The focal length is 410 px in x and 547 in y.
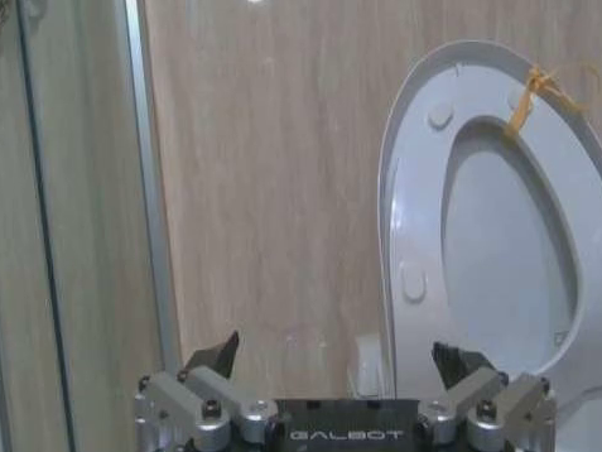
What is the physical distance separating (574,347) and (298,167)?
0.57 meters

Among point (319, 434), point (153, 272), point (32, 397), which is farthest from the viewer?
point (153, 272)

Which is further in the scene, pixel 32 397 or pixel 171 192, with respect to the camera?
pixel 171 192

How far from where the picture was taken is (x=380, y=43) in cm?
88.8

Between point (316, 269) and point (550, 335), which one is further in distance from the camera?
point (316, 269)

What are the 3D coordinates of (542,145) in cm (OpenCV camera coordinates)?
(36.5, -9.1, 60.1)

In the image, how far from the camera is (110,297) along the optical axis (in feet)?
2.39

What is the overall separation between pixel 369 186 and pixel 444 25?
314 mm

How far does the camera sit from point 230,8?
2.923ft

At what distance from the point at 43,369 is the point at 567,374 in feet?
2.31

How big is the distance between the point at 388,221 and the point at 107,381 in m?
0.50

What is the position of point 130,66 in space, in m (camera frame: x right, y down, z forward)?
(-0.349, -0.245, 0.858)

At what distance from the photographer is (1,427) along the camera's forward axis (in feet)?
1.62

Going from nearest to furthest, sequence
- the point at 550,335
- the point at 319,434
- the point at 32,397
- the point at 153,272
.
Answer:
the point at 319,434, the point at 32,397, the point at 550,335, the point at 153,272

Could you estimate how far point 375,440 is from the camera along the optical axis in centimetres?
13.4

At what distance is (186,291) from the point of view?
0.91 meters

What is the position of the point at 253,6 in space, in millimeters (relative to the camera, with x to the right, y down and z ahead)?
(-103, -354, 890)

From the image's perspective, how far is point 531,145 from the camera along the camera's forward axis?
0.60 meters

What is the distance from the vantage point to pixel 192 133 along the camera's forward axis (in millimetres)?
900

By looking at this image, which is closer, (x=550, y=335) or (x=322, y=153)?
(x=550, y=335)

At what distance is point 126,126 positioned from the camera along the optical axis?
0.85 m

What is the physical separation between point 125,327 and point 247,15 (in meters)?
0.54

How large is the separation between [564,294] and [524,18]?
0.52m
